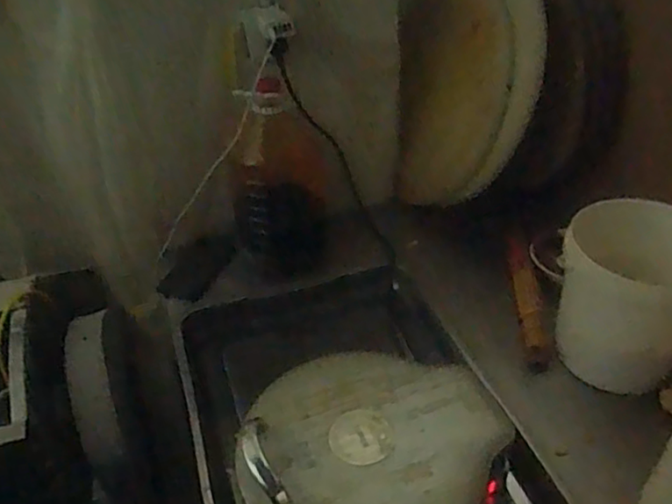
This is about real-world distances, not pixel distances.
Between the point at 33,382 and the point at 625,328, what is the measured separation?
916mm

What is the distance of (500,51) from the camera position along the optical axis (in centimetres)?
99.9

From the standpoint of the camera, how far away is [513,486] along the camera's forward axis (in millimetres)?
749

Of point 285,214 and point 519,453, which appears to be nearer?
point 519,453

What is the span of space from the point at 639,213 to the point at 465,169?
0.350 meters

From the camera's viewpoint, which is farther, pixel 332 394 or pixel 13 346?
pixel 13 346

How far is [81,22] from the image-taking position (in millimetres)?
911

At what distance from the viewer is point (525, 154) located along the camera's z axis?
1067mm

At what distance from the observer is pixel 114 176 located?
1122 mm

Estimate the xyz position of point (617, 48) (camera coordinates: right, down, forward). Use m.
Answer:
(0.431, -0.311, 0.963)

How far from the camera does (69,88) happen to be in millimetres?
1032

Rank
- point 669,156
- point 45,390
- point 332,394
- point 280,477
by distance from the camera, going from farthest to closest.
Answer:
point 45,390 → point 669,156 → point 332,394 → point 280,477

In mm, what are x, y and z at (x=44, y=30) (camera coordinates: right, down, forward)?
(-432, -328, 931)

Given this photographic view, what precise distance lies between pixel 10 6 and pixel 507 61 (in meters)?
0.750

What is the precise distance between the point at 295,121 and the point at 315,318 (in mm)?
312

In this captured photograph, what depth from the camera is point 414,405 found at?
0.721m

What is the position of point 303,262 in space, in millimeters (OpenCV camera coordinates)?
(-56, 18, 1099)

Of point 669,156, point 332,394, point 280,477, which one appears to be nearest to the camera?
point 280,477

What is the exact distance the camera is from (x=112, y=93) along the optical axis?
3.493 feet

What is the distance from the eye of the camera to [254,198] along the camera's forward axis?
3.388 feet

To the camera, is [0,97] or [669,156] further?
[0,97]

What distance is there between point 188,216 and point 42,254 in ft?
1.030

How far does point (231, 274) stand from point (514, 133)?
53.9 cm
